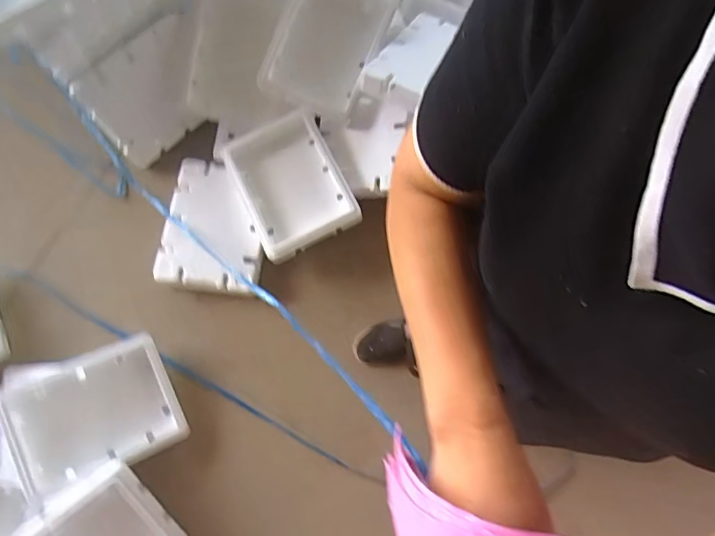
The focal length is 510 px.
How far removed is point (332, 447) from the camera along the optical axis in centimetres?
130.1

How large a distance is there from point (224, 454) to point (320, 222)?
2.021 feet

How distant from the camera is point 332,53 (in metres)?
1.385

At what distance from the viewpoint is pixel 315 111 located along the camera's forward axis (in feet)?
4.605

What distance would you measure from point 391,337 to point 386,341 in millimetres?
14

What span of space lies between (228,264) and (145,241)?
0.821 ft

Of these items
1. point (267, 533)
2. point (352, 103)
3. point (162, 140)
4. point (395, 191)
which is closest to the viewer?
point (395, 191)

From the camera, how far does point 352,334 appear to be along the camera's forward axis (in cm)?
139.8

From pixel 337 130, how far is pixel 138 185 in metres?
0.585

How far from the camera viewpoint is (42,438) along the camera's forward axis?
1151mm

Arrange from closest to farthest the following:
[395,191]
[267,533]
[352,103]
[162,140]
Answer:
[395,191]
[267,533]
[352,103]
[162,140]

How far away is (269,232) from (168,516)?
70.7 cm

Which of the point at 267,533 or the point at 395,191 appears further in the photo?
the point at 267,533

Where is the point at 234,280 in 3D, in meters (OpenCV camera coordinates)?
(-0.313, 0.030, 1.306)

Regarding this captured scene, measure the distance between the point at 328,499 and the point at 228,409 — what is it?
0.335m

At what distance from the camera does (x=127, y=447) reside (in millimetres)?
1209

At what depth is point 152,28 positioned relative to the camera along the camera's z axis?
4.470 feet

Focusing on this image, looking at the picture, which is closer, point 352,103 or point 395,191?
point 395,191

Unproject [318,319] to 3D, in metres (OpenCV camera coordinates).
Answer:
(-0.105, 0.139, 1.383)

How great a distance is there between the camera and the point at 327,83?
1392 millimetres

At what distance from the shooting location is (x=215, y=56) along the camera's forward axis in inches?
55.98

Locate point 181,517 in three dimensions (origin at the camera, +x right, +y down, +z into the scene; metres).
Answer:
(-0.404, 0.573, 1.180)
